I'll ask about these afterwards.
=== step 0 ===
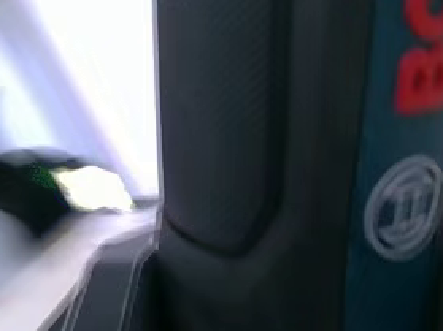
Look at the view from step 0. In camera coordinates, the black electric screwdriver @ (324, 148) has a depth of 6.1 cm.
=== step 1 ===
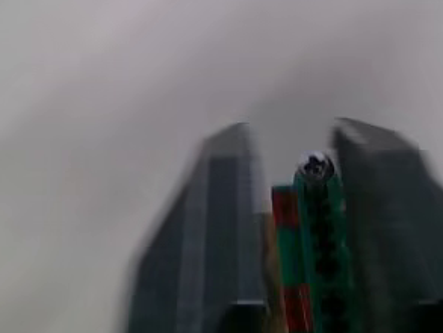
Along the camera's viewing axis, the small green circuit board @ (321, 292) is 9.0 cm out.
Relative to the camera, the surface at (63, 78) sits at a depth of 14.1 cm.
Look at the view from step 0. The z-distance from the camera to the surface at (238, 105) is 6.3 cm.
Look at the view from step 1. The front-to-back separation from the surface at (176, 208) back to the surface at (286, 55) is 6.7 cm.
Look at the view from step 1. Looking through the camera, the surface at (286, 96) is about 13.7 cm away.
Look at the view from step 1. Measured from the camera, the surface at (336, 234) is 9.4 cm away.
